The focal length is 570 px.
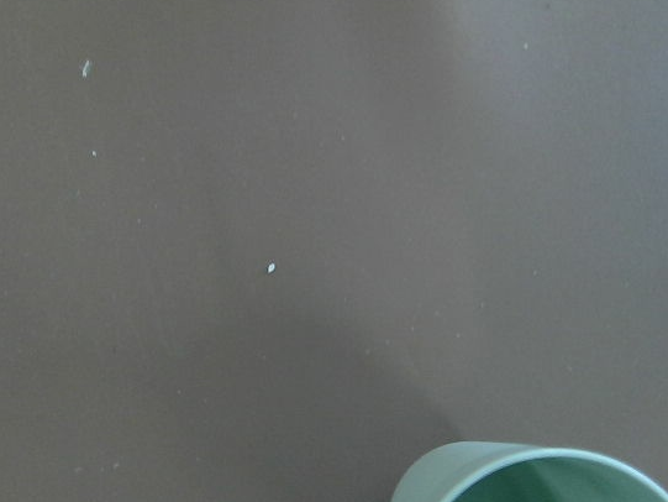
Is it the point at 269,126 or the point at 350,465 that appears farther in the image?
the point at 269,126

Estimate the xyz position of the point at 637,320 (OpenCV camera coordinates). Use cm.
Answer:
(12.9, 3.0, 23.9)

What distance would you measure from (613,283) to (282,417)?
0.150 meters

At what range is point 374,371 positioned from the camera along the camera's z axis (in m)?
0.229

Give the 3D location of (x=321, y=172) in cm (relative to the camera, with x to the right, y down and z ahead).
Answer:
(-0.5, -3.3, 24.3)

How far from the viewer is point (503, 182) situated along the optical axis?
0.247m

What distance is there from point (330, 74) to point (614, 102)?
12.9cm

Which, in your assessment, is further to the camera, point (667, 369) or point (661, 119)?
point (661, 119)

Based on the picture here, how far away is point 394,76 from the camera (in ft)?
0.832

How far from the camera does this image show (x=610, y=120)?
0.841 ft

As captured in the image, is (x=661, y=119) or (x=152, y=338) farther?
(x=661, y=119)

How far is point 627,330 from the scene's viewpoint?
0.781 feet

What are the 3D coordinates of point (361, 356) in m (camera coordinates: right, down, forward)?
(0.011, 0.043, 0.230)

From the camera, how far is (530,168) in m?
0.249

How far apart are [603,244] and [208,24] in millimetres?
195

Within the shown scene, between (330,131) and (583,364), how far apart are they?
144mm

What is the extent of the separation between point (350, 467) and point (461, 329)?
0.071 metres

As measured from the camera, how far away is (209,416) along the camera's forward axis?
0.222 meters

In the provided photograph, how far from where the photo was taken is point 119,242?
23.3 cm

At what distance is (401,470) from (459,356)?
0.051 metres

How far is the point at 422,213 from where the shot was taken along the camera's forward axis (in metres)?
0.243
